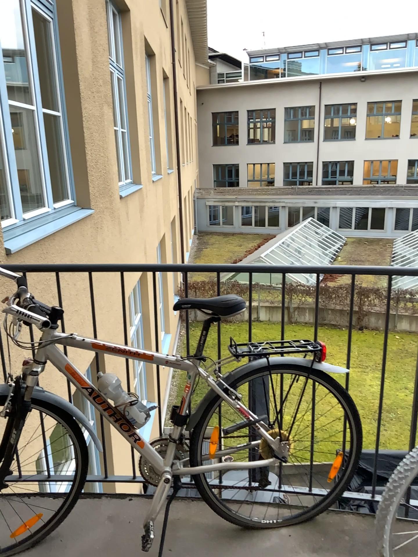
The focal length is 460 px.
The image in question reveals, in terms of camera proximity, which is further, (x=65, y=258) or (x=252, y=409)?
(x=65, y=258)

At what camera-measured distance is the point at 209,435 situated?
5.76ft

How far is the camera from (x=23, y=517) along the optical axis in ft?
5.95

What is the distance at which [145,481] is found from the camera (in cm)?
183

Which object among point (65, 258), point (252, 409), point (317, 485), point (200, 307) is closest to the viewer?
point (200, 307)

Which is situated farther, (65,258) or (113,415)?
(65,258)

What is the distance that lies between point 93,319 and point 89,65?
87.4 inches

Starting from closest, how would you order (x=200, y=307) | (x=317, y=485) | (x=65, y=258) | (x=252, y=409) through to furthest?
(x=200, y=307) < (x=252, y=409) < (x=317, y=485) < (x=65, y=258)

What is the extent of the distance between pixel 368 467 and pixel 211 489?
0.64 metres

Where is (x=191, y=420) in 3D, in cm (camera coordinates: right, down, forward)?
(-6, 56, 174)

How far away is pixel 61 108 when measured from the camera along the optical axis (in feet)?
12.7

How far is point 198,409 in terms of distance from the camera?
5.68 ft

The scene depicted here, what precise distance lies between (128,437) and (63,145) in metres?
2.89

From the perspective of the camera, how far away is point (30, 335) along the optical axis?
2230 millimetres

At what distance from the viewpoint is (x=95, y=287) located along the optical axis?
424cm

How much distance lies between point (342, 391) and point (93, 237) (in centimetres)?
296

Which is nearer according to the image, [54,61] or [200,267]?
[200,267]

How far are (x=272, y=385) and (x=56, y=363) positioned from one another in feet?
2.74

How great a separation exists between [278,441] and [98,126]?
347 centimetres

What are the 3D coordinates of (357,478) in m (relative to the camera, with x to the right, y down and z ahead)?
(0.61, 0.85, 1.89)

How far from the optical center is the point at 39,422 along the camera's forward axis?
2.79 meters

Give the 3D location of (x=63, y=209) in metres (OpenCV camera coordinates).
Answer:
(-1.15, -0.51, 3.68)

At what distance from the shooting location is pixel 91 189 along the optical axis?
163 inches
